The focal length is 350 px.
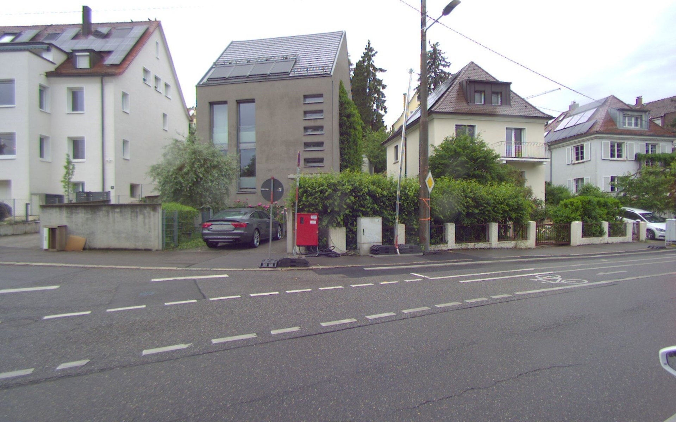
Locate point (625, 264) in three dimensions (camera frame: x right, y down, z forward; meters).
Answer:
(8.49, 1.45, 10.34)

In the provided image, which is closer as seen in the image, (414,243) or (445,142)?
(414,243)

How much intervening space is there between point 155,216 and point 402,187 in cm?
860

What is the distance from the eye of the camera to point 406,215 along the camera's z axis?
1279cm

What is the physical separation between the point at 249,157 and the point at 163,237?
9.21 metres

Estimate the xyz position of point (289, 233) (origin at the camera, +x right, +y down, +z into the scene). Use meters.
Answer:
(-1.66, 0.62, 11.25)

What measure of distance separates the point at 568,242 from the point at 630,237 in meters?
5.68

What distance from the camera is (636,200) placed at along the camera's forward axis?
2450cm

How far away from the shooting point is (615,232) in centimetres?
1937

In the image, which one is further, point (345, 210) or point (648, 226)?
point (648, 226)

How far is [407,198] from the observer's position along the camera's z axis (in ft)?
41.6

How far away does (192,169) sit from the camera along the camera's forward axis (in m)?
14.4

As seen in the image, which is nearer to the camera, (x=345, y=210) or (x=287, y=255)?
(x=287, y=255)

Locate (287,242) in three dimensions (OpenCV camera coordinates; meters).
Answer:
(-1.74, 0.90, 11.26)

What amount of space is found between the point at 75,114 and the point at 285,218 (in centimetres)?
1936

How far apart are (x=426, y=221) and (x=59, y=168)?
23.1m

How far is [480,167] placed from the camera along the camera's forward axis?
18.5m

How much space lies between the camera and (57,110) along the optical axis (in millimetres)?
21899

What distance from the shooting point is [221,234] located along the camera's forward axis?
38.2 feet

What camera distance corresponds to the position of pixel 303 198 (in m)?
11.5

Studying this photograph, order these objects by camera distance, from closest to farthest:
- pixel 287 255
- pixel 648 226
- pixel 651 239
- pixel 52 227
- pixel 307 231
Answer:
pixel 287 255 < pixel 307 231 < pixel 52 227 < pixel 651 239 < pixel 648 226

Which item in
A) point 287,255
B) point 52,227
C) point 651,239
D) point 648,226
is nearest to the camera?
point 287,255

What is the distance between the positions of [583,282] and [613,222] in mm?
15014
